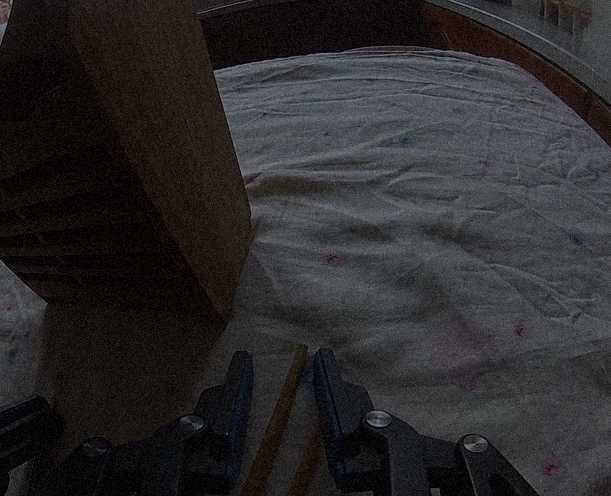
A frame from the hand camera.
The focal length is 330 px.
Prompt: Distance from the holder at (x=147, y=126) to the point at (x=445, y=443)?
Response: 11.8 cm or so.

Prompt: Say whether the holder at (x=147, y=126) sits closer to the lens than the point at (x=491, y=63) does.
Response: yes

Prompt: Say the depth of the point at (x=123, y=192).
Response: 8.7 cm from the camera.

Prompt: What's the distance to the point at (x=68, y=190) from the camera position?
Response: I'd estimate 8.4 cm.

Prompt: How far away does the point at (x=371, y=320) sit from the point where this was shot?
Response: Roughly 13.3 cm.

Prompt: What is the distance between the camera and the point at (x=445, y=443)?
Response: I'd say 6.8 cm.

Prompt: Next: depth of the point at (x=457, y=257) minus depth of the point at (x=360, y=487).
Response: About 8.8 cm further away.

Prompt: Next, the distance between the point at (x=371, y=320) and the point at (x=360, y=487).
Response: They're about 7.9 cm apart.

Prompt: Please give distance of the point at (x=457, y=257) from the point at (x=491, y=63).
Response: That's roughly 36.5 cm.

